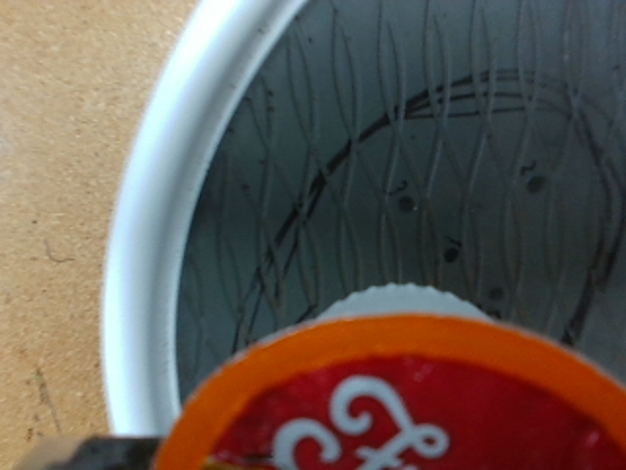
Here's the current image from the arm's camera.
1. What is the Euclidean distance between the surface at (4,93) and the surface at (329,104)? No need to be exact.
25 cm
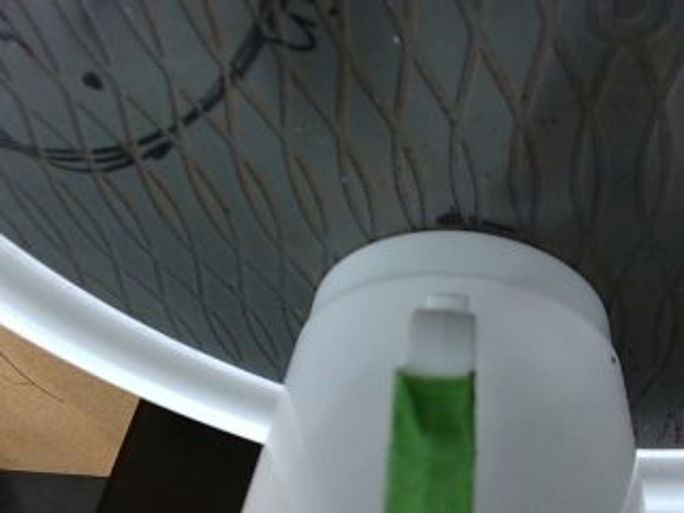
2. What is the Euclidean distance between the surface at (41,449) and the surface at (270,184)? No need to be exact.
79 cm
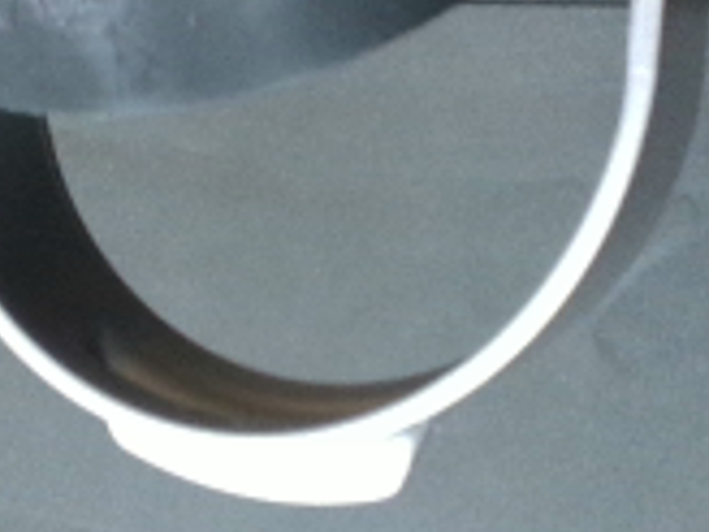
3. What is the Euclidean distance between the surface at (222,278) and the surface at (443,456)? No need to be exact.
10 cm
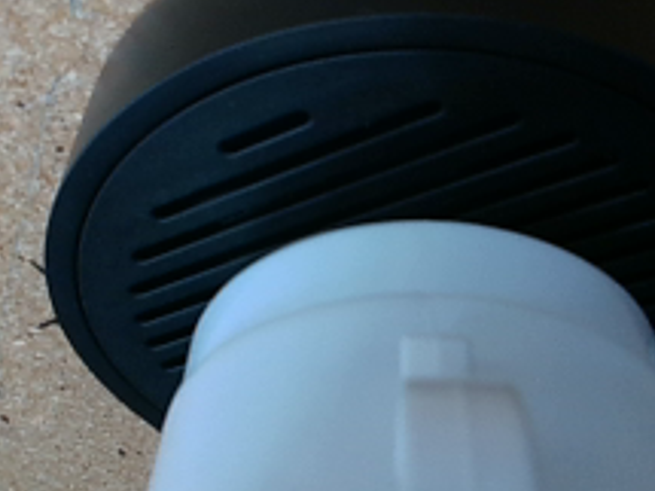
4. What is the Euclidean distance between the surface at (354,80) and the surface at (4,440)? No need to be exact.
17 cm
